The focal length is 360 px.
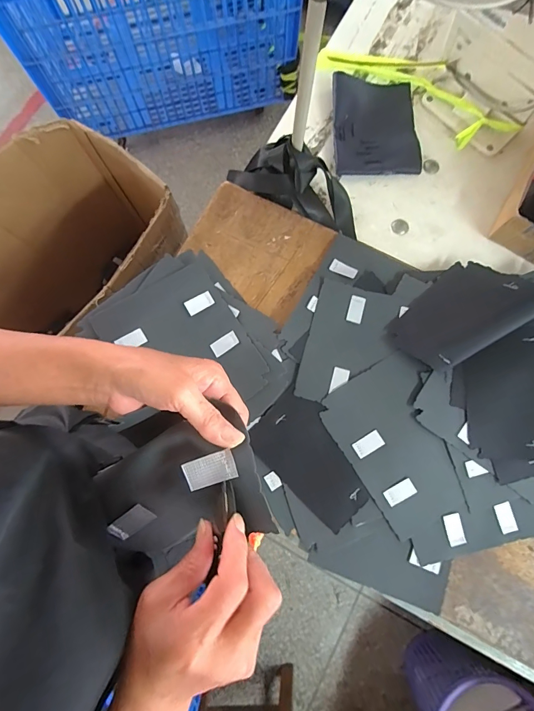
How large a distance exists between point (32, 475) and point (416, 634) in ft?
4.50

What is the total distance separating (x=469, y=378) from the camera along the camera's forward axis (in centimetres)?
44.9

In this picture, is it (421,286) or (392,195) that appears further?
(392,195)

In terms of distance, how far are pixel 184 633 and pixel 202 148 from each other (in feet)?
5.50

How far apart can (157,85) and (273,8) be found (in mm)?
453

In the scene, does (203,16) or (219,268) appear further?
(203,16)

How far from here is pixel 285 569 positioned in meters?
1.19

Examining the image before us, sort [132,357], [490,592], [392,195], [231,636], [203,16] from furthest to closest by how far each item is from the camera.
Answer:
[203,16] → [392,195] → [490,592] → [132,357] → [231,636]

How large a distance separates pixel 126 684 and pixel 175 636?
0.195ft

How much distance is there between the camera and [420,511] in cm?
44.4

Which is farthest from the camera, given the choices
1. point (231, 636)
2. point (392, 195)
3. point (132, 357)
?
point (392, 195)

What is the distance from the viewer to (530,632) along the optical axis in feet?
1.41

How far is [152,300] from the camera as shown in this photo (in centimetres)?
47.5

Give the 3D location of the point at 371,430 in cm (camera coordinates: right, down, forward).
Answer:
(13.3, 9.5, 45.3)

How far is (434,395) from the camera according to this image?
0.45m

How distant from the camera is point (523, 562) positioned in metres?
0.45

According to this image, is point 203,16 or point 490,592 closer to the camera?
point 490,592

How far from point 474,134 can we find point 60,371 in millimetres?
656

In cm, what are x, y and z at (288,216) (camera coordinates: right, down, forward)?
(3.2, -20.4, 52.7)

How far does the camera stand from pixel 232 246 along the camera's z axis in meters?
0.52

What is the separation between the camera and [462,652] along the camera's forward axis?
1037mm

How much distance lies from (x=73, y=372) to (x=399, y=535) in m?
0.41

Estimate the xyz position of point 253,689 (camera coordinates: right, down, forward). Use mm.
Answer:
(-41, 1038, 1110)
